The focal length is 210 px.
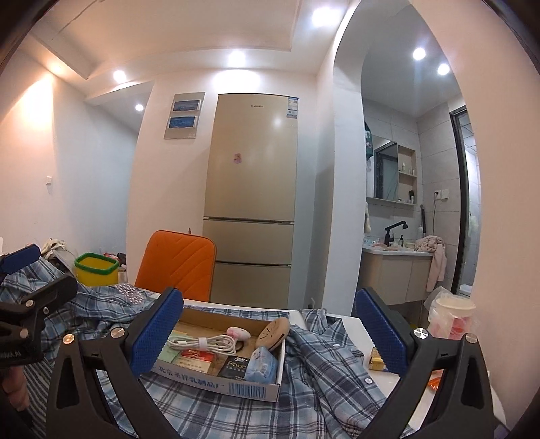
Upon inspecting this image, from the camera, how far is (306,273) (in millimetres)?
1722

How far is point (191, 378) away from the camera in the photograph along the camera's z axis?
21.5cm

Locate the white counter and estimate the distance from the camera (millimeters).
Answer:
(348, 321), 468 millimeters

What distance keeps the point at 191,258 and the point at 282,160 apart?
0.794m

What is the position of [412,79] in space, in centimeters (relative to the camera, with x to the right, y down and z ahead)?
(129.2, -134.0, 115.9)

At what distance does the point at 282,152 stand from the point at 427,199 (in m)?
1.630

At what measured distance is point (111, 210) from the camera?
2.607 m

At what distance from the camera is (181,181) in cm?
162.1

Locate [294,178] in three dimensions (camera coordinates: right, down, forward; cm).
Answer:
(14.4, -28.4, 116.7)

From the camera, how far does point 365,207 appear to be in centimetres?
127.2

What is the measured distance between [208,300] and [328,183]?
111.8cm

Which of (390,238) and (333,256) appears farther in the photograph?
(390,238)

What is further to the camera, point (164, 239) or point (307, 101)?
point (307, 101)

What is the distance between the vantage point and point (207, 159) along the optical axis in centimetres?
162.6

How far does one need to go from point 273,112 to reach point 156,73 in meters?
1.621

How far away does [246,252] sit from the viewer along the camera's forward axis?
3.813 feet

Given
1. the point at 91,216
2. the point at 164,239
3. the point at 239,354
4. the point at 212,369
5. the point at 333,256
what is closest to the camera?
the point at 212,369

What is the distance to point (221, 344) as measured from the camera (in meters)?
0.309
